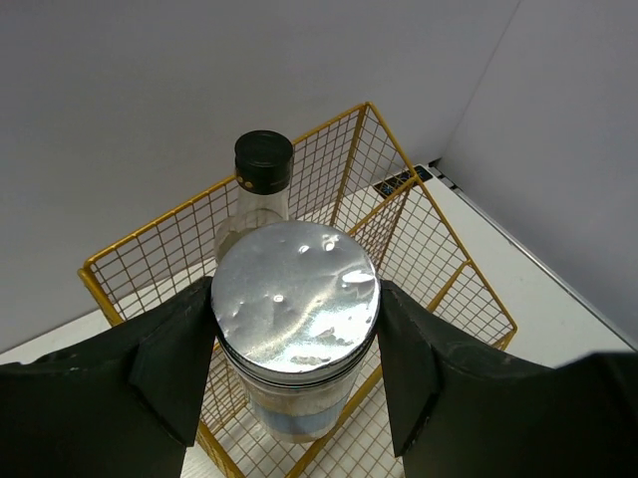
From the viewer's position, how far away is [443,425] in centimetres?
7.1

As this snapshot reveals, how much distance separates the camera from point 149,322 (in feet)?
0.323

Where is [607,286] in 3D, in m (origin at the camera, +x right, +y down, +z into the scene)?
(0.411, 0.060, 0.537)

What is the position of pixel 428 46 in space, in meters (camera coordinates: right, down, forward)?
(0.137, -0.231, 0.456)

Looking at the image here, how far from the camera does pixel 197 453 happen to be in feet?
1.195

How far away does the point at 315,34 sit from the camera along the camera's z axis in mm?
354

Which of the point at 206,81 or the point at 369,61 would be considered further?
the point at 369,61

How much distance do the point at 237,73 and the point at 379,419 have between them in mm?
362

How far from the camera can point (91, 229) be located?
0.360 meters

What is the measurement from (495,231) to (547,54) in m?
0.243

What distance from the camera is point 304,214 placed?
525mm

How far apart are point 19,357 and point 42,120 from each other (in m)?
0.262

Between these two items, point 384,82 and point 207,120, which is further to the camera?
point 384,82

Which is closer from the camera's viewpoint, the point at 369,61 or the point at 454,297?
the point at 369,61

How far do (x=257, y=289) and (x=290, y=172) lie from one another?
10.0 cm

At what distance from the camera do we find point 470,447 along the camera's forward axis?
6.2 cm

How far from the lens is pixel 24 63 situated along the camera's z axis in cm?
24.1

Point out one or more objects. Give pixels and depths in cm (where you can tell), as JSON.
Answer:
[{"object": "taller black-capped bottle", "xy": [263, 164], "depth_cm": 19.7}, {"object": "white jar", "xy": [296, 299], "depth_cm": 12.8}, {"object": "gold wire rack", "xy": [440, 259]}]
